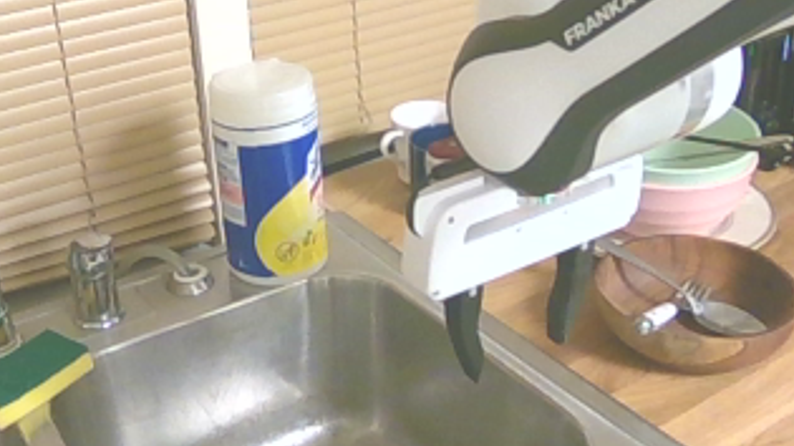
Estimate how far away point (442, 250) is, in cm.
67.8
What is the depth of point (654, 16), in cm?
45.6
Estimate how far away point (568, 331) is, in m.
0.790
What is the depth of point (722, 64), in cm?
56.3
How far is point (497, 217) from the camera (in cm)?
69.6
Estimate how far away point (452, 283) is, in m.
0.695
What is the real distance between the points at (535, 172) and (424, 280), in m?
0.177
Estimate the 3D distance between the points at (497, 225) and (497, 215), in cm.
0.8
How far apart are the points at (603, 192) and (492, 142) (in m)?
0.235
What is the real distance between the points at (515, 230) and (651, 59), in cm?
26.5
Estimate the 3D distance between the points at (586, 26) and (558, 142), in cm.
6.4
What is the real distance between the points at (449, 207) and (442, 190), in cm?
1.5
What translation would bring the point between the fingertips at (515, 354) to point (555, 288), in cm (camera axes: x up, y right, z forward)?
5.2, 3.2, 0.0
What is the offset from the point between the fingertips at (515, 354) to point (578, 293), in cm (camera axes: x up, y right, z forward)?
4.9, 4.7, -0.9
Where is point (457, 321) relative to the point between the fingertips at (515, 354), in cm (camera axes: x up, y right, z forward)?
3.3, -5.3, -4.1
